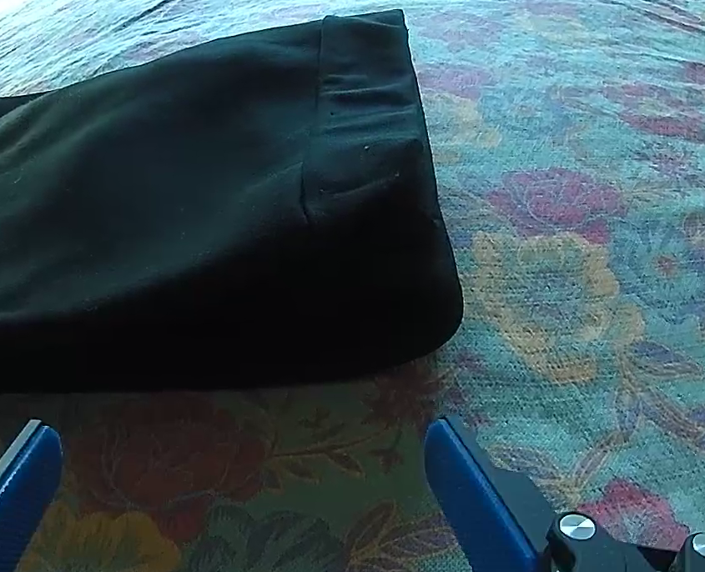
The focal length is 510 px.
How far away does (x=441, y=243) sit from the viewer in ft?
0.560

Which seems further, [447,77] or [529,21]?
[529,21]

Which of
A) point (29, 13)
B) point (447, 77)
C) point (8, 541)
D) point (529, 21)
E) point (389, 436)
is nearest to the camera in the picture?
point (8, 541)

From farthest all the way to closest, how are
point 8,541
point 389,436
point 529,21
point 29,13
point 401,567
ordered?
point 29,13
point 529,21
point 389,436
point 401,567
point 8,541

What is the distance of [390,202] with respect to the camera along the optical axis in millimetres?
159

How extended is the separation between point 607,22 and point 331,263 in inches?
16.49

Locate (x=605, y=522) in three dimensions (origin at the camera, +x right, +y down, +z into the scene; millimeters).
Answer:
(83, 72, 135)

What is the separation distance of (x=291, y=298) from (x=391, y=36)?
0.510 ft

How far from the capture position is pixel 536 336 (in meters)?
0.184

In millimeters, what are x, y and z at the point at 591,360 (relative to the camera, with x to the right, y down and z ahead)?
(90, 27, 174)

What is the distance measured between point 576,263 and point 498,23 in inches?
10.93

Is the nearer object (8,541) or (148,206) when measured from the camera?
(8,541)

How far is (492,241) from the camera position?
0.218 meters

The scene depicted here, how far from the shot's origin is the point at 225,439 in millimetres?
163

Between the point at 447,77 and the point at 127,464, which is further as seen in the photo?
the point at 447,77

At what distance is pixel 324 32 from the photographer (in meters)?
0.242

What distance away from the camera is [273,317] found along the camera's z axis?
0.161m

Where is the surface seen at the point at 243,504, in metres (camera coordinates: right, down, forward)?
(-0.032, 0.069, 0.147)

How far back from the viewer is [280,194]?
16.4 cm

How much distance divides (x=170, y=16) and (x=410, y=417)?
525 millimetres

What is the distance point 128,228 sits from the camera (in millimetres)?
173

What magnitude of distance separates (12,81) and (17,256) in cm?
42.5

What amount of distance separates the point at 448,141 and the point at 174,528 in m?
0.229
